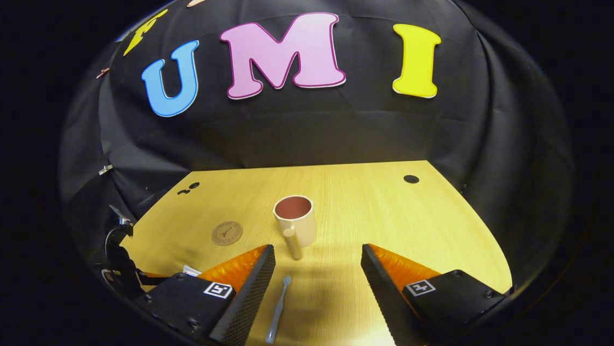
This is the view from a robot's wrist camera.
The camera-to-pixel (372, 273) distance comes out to 10.2 centimeters.
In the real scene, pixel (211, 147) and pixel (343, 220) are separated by 58.4 centimeters, point to point.
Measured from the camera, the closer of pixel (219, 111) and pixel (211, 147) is pixel (219, 111).
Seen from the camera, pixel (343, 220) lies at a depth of 38.7 centimeters.
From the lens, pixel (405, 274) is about 8.1 centimeters away.
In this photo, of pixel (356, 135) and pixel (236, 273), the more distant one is pixel (356, 135).
